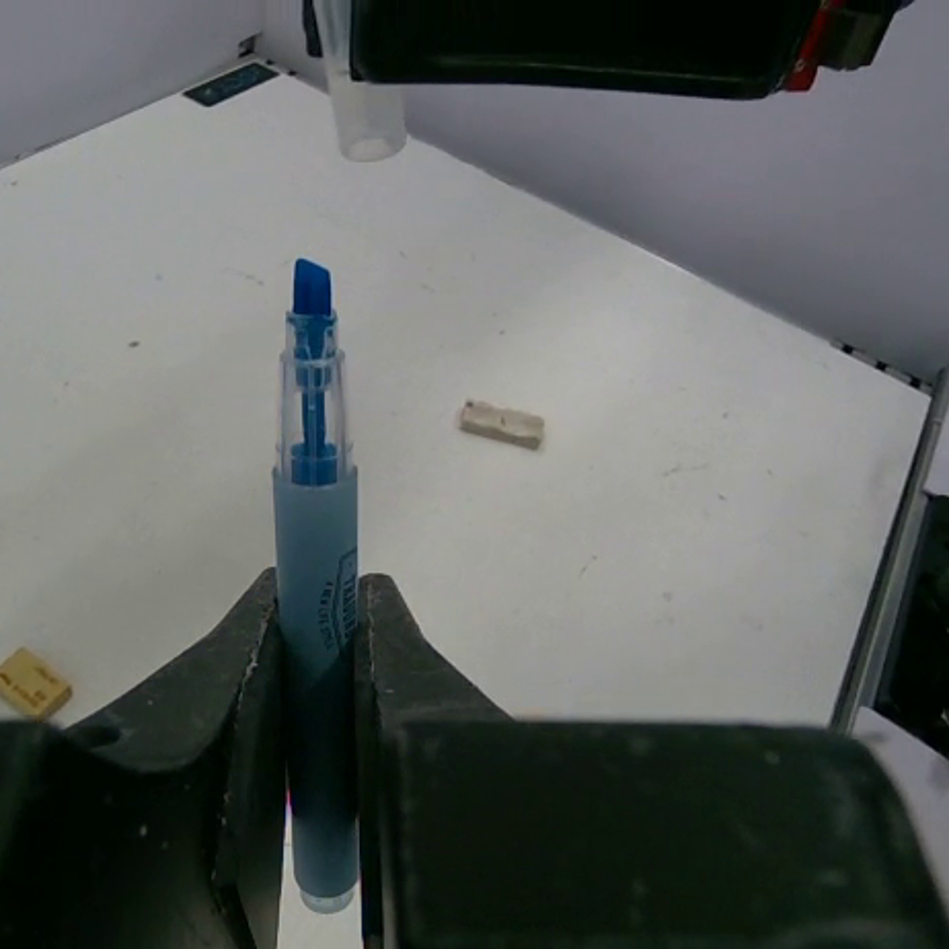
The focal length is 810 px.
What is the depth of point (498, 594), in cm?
46.4
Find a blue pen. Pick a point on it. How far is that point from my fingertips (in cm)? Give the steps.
Where the fingertips would meet: at (329, 591), depth: about 14.9 cm
Blue pen: at (317, 471), depth: about 10.0 cm
Forward = object depth - fingertip depth = 10.0 - 14.9 = -4.9 cm
Right of the fingertips: about 0.0 cm
Down from the fingertips: about -2.0 cm
Distance = sqrt(forward^2 + right^2 + down^2) = sqrt((-4.9)^2 + 0.0^2 + (-2.0)^2) = 5.3 cm
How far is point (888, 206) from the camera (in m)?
0.633
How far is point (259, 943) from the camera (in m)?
0.094
